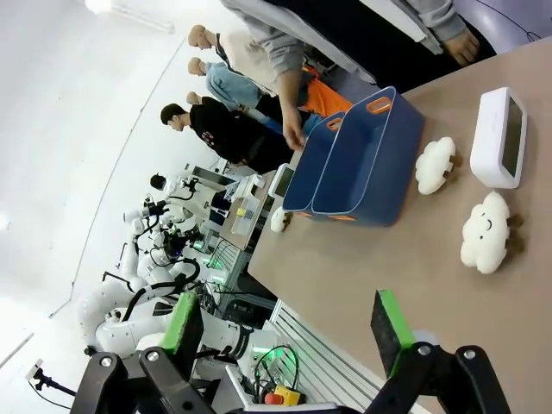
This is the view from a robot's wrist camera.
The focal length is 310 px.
How far back from the lens is the spot at pixel [176, 78]? Spell it out.
=> Four hundred sixty-seven centimetres
Please determine how far apart the spot at pixel [176, 78] and the spot at pixel [102, 255] are. Spell it out.
=> Three hundred ten centimetres
depth from camera for the spot at pixel [281, 364]
Spell it out.
=> One hundred two centimetres
Tell me the distance from the camera to the spot at pixel [417, 298]. Spell it out.
=> Forty-four centimetres
290 centimetres: is the spot at pixel [102, 255] farther than that from the camera?
=> Yes
If I drew a straight line from the spot at pixel [56, 239] to the spot at pixel [281, 364], how long would it be? Spell it out.
=> Four hundred forty-eight centimetres
